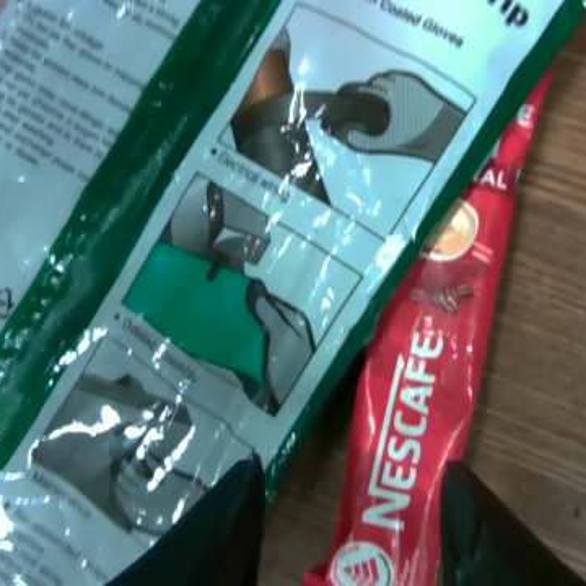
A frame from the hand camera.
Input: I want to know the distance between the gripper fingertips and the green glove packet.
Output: 7.6 cm.
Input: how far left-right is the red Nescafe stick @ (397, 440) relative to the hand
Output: Right: 1.1 cm.
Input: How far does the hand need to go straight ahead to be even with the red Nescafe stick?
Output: 2.7 cm.
